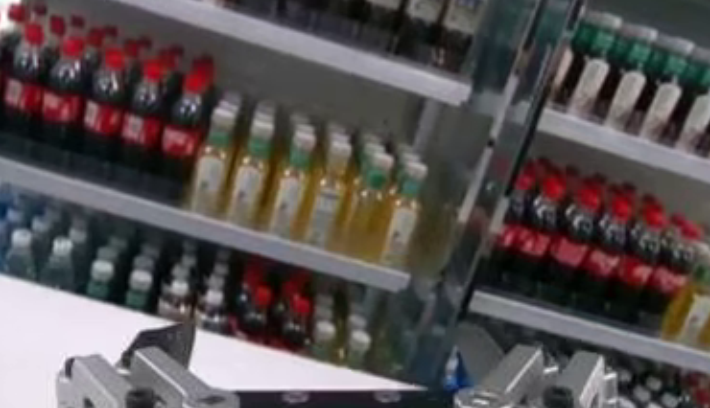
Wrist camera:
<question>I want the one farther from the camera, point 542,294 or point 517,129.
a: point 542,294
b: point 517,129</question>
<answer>a: point 542,294</answer>
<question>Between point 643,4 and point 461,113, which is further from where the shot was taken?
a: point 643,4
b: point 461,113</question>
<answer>a: point 643,4</answer>
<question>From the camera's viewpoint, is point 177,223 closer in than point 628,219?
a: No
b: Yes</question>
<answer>b: Yes</answer>
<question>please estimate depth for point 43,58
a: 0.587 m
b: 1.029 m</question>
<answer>b: 1.029 m</answer>
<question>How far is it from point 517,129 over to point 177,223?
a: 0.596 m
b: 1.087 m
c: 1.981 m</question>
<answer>a: 0.596 m</answer>
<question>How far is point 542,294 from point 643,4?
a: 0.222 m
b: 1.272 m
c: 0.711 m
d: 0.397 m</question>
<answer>c: 0.711 m</answer>
